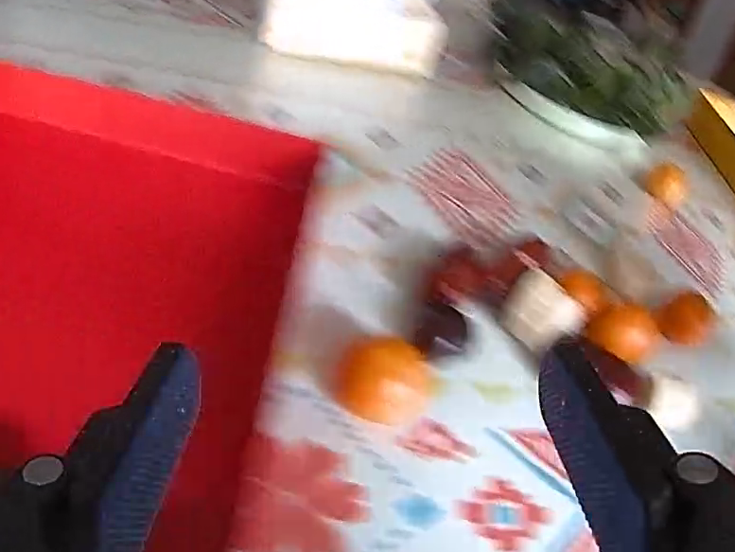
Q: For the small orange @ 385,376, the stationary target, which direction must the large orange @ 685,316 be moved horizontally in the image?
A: left
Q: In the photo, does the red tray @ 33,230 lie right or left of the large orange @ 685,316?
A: left
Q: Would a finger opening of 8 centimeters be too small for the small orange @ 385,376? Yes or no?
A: No
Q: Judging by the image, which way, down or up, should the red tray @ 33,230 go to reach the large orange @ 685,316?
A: down
